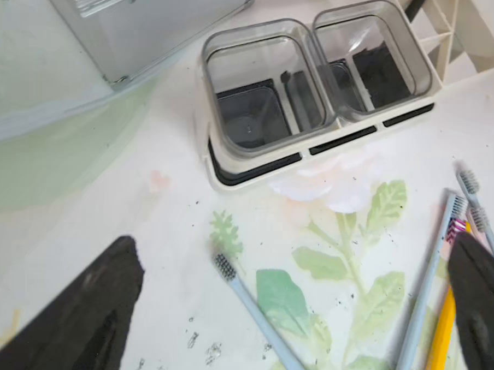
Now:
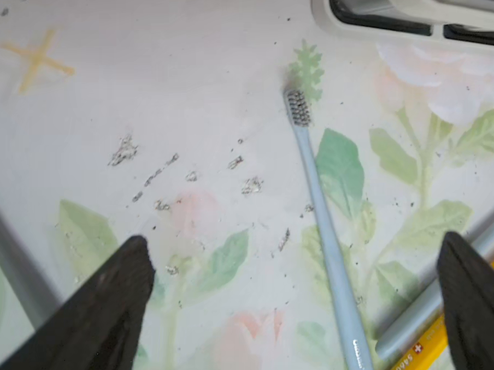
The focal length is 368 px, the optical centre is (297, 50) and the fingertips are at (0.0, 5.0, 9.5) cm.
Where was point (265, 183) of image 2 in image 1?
[223, 344]
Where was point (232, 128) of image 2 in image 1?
[180, 311]
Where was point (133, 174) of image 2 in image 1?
out of view
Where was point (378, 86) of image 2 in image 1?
[284, 214]
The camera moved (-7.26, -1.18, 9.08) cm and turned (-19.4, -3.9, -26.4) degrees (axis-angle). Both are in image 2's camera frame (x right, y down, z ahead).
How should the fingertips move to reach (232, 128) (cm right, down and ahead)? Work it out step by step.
Match in image 1: (180, 311)
Lens distortion: small, but non-square pixels can throw off triangulation
Estimated depth ≈ 20.8 cm
Right of the camera ≈ -3.7 cm
Down from the camera ≈ 4.1 cm
Offset = (right, down, depth) - fingertips = (-3.7, 4.1, 20.8) - (0.0, 5.0, 9.5) = (-3.7, -0.9, 11.3) cm
Would the fingertips close on that exact spot? no
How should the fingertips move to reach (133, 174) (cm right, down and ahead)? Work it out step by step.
Match in image 1: out of view, so can't triangulate
Estimated depth ≈ 19.2 cm
Right of the camera ≈ -8.5 cm
Down from the camera ≈ 6.1 cm
Offset = (right, down, depth) - fingertips = (-8.5, 6.1, 19.2) - (0.0, 5.0, 9.5) = (-8.5, 1.1, 9.7) cm
Would the fingertips close on that exact spot? no
